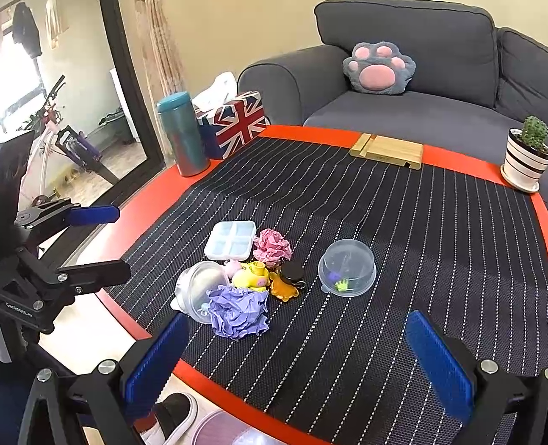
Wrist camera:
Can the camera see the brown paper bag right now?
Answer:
No
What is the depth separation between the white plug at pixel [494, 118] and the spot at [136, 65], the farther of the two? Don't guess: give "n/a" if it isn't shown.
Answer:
n/a
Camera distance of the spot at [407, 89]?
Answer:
About 875 mm
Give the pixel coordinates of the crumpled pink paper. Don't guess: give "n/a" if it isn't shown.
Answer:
[272, 247]
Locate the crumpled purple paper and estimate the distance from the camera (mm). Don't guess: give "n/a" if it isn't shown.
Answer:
[239, 311], 216 mm
